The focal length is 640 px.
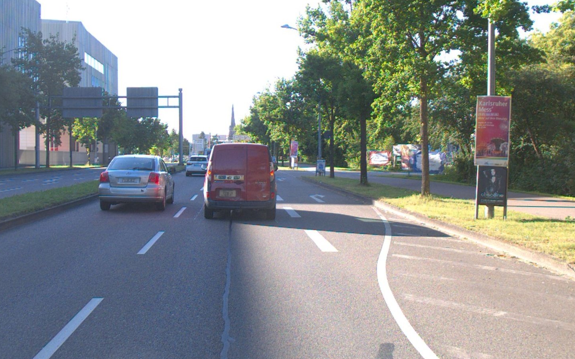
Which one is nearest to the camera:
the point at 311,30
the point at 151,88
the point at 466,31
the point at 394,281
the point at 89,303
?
the point at 89,303

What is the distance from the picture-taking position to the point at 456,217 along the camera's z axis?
14994 millimetres

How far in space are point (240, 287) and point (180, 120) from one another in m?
59.9

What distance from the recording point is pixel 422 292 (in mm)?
7426

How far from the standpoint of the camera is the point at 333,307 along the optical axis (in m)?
6.63

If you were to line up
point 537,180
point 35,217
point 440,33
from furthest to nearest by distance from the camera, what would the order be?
1. point 537,180
2. point 440,33
3. point 35,217

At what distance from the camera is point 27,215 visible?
13.7m

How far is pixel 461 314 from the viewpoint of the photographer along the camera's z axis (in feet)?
21.1

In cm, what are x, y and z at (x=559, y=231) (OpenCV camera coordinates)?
(496, 90, 1206)

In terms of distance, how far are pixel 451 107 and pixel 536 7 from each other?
20799 mm

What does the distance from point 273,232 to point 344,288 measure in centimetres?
547

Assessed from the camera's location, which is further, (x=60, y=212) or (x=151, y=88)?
(x=151, y=88)

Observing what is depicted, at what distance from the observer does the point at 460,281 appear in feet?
26.4

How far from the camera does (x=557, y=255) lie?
9.49 m

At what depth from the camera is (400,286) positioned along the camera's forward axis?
301 inches

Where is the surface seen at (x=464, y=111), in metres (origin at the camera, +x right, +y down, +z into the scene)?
(10.41, -3.83, 38.32)

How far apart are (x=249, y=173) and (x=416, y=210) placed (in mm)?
4877

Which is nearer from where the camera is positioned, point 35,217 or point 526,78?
point 35,217

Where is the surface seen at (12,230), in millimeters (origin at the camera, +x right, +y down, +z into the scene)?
(-5377, 952, 12421)

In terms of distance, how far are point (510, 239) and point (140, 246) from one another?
6234 millimetres

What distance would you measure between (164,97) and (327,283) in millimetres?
60484

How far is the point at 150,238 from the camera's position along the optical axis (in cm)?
1164
